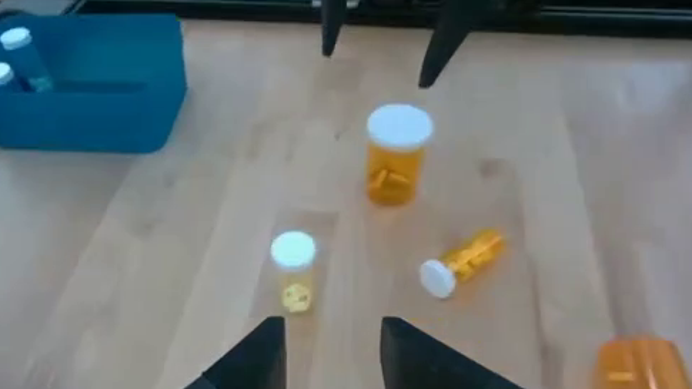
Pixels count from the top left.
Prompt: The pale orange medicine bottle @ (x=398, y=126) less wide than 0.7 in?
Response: No.

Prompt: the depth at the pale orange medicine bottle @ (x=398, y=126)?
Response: Depth: 32.1 cm.

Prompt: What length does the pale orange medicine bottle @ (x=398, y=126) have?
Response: Around 7.4 cm, longest side.

